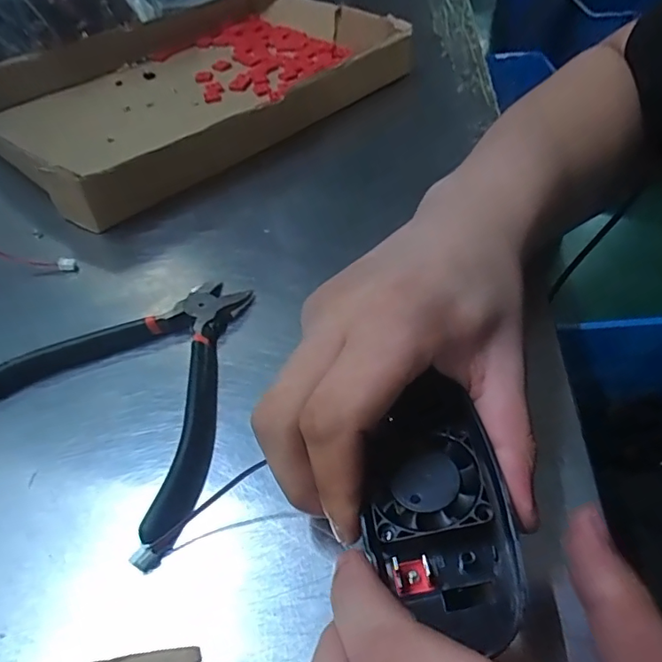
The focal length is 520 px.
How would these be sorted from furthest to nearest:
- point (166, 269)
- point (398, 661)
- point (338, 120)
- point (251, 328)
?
point (338, 120), point (166, 269), point (251, 328), point (398, 661)

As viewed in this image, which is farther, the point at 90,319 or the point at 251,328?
the point at 90,319

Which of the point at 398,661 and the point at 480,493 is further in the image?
the point at 480,493

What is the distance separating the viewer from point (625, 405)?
3.439 ft

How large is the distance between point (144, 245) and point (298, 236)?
9.6 cm

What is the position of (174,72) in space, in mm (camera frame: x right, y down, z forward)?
(-140, -230, 534)

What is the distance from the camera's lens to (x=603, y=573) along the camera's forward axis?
0.452ft

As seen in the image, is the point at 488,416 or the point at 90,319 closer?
the point at 488,416

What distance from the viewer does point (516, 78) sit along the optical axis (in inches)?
75.88

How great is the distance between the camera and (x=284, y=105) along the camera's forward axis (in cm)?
40.4

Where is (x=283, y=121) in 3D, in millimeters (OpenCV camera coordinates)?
(-32, -147, 413)

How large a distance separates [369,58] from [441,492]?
0.382m

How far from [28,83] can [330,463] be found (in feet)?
1.609

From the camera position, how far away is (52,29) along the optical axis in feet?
1.764

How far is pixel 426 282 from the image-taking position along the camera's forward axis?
0.593 ft

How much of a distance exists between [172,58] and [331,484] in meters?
0.512

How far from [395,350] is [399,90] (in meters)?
0.374

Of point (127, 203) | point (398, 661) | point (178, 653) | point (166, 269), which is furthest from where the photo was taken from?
point (127, 203)

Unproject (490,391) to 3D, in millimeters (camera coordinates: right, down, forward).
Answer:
(59, 23, 187)

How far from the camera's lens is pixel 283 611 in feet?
0.583

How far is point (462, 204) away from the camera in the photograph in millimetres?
226

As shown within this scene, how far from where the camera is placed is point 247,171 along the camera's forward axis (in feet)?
1.317

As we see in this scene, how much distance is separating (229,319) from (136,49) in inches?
15.04
